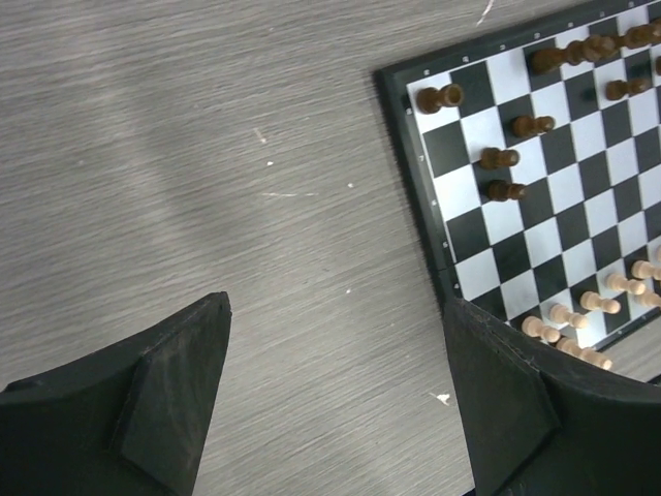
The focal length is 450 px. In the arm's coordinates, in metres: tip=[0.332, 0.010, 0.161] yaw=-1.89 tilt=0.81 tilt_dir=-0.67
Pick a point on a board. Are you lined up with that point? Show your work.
Board: pixel (527, 252)
Going straight down, the gripper lands at: (259, 250)
Error right in the image: about 0.204 m
Error up in the image: about -0.009 m
Image right, in the arm's axes = (cos(yaw), sin(yaw)) = (cos(-1.89), sin(-1.89)) = (-0.314, -0.949)
Image up, in the arm's axes = (-sin(yaw), cos(yaw)) = (0.949, -0.314)
Move = error right * image right + error up * image up = 0.204 * (-0.314, -0.949) + (-0.009) * (0.949, -0.314) = (-0.073, -0.191) m
New position = tip + move = (0.332, 0.010) + (-0.073, -0.191) = (0.259, -0.181) m
Distance to move = sqrt((-0.073)^2 + (-0.191)^2) = 0.204 m
Lined up (within 0.02 m)? 0.204 >= 0.02, so no
